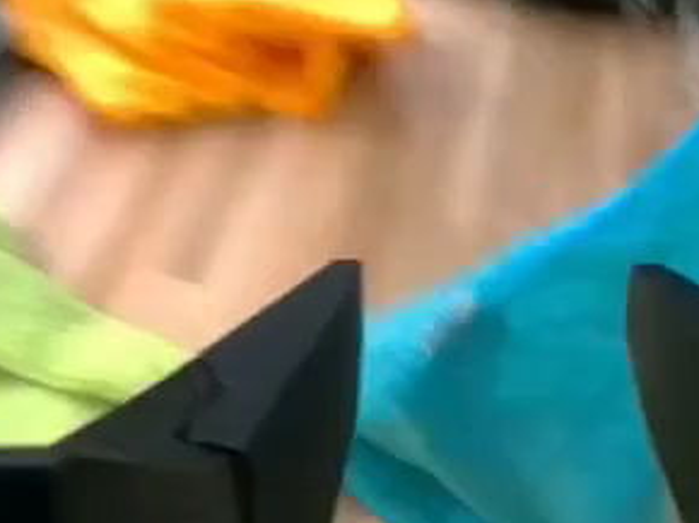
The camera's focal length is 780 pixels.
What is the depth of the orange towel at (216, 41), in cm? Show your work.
Physical size ≈ 23.6 cm
Edges: (8, 22), (366, 55)
Size in pixels = √((366 - 8)² + (55 - 22)²) = 360 px
Depth = focal length · physical size / size in pixels = 780 · 23.6 / 360 = 51.1 cm
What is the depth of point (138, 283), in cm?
40.8
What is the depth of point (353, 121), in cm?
50.9
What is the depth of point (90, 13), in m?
0.515
